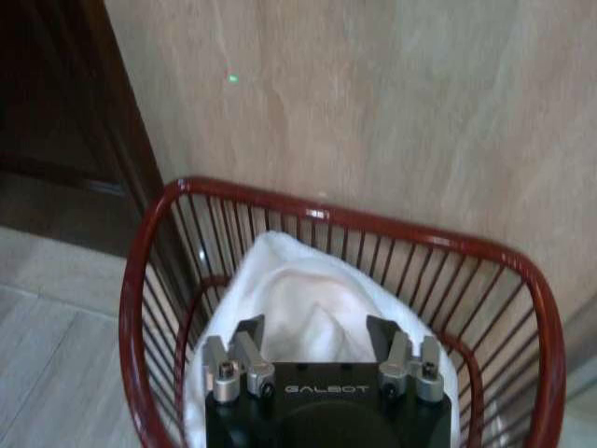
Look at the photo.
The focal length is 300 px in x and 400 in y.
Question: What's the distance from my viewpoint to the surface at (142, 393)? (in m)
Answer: 0.249 meters

